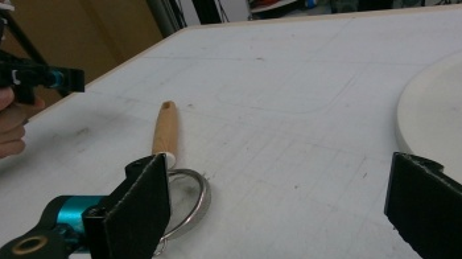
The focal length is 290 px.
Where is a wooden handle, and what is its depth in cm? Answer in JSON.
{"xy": [165, 138], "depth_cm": 26.8}
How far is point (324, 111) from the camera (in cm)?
25.0
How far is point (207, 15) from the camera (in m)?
1.368
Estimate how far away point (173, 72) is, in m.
0.452
